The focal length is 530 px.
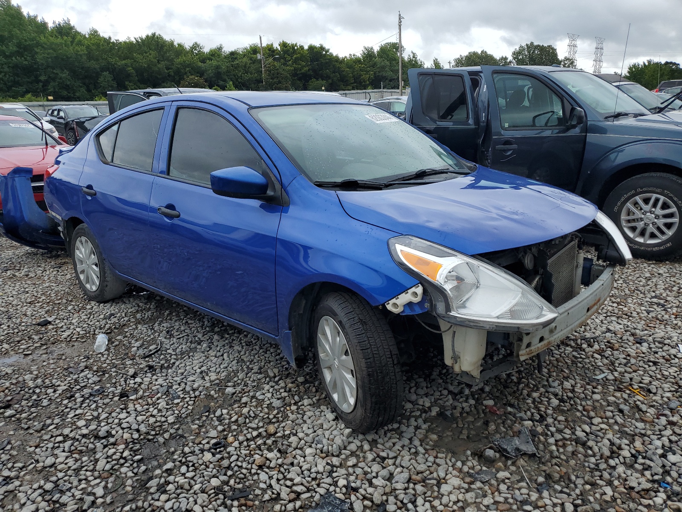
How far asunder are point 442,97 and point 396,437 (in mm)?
4573

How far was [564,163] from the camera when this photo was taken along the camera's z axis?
5.58 meters

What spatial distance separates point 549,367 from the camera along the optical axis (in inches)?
132

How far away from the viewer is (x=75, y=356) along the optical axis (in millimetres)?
3844

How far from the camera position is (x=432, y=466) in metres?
2.54

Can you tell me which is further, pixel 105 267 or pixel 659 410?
pixel 105 267

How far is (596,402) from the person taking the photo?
2.96 m

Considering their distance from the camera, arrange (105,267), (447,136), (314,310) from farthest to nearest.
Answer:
(447,136), (105,267), (314,310)

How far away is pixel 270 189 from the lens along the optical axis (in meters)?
2.91

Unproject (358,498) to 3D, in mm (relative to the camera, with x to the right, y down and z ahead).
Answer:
(77, 1072, 2371)

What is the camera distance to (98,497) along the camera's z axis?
8.00ft

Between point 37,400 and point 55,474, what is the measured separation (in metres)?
0.85

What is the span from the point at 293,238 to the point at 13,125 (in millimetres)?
7572

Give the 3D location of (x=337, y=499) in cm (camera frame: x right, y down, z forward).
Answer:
(-2, 108, 237)

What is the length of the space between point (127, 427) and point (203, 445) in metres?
0.50

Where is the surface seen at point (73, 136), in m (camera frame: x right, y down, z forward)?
(-8.97, -4.00, 17.94)

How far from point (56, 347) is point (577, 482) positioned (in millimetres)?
3624

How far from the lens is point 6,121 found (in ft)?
27.4

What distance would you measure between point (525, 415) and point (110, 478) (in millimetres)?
2120

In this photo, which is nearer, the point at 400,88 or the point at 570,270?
the point at 570,270

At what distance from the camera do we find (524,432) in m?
2.71

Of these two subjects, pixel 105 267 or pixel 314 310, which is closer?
pixel 314 310

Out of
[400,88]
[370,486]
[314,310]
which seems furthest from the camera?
[400,88]
